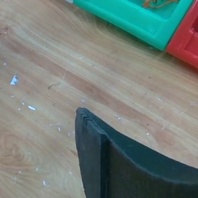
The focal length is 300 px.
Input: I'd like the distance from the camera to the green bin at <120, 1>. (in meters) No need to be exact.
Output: about 0.33 meters
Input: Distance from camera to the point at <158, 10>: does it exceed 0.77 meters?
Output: no
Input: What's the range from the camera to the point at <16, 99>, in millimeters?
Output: about 316 millimeters
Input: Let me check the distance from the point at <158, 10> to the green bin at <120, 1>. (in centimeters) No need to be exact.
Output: about 7 centimeters
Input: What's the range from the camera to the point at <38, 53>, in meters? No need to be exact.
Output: about 0.35 meters
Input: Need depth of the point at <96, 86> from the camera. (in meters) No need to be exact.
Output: about 0.33 meters
